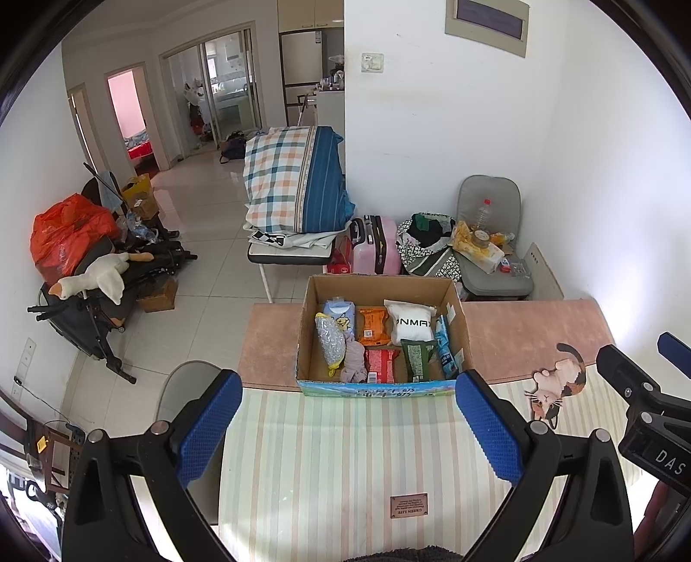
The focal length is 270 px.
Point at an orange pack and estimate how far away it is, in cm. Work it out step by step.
Position in the image: (374, 325)
Edge pixels: (372, 306), (374, 346)
Apparent size = √((374 − 372)² + (346 − 306)²) = 40 px
Real size ≈ 9.9 cm
Distance = focal length × real size / apparent size = 270 × 9.9 / 40 = 66.8 cm
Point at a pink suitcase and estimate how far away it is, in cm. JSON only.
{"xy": [376, 251], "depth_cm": 120.0}
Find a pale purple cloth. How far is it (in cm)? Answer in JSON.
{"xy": [355, 363], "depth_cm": 55.0}
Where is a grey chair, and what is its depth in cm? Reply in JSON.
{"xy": [490, 284], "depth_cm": 114.2}
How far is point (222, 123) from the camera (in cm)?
345.5
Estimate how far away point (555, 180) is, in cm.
88.4
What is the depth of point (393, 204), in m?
1.328
